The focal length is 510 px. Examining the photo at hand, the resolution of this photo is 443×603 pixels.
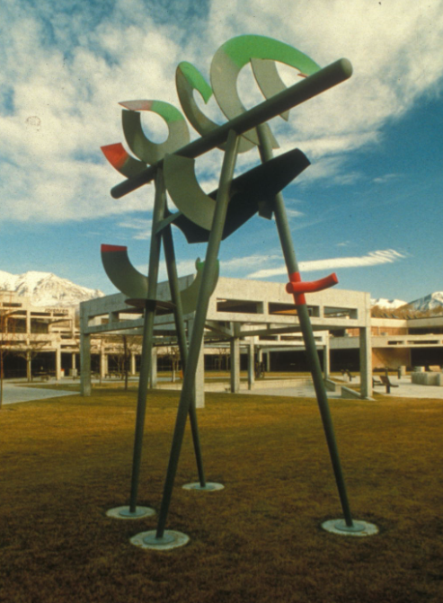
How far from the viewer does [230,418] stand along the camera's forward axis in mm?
14875

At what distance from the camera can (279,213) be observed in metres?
5.09

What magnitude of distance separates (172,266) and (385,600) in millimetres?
3800

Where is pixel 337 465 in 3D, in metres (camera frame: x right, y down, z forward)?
(1.08, 1.53, 4.72)

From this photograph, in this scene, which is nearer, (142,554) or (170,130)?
(142,554)

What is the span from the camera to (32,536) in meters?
4.67

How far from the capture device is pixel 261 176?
4.79 metres

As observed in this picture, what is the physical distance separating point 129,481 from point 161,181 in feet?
13.0

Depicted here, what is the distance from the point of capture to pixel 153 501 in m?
5.80

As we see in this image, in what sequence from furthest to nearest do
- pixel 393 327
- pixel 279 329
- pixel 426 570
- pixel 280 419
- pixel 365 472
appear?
pixel 393 327 → pixel 279 329 → pixel 280 419 → pixel 365 472 → pixel 426 570

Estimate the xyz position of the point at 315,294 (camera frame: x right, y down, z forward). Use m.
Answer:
(4.10, -0.31, 22.11)

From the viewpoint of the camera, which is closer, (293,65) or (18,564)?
(18,564)

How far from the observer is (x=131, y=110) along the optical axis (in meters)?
5.46

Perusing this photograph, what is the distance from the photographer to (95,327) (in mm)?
24812

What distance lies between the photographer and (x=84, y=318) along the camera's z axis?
25.9 m

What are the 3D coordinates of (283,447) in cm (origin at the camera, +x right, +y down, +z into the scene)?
(115, 272, 946)

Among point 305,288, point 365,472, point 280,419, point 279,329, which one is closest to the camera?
point 305,288

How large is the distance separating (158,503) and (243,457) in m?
3.04

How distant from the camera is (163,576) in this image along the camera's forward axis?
3.79 meters

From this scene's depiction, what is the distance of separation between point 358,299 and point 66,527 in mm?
20194

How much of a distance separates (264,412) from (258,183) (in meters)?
12.4

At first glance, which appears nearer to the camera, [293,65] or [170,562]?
[170,562]

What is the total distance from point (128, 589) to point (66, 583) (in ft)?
1.60
